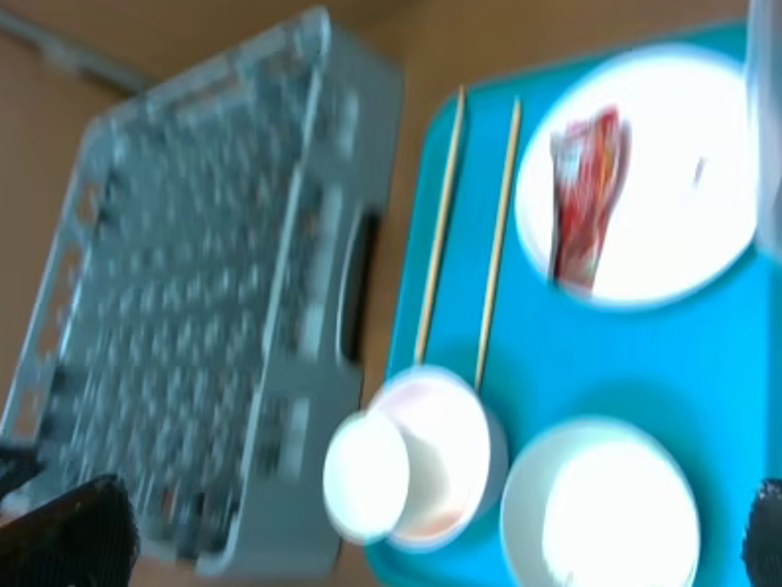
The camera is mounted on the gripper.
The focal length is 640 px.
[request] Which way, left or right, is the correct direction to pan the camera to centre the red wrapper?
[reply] Right.
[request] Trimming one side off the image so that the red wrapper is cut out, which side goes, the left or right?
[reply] Right.
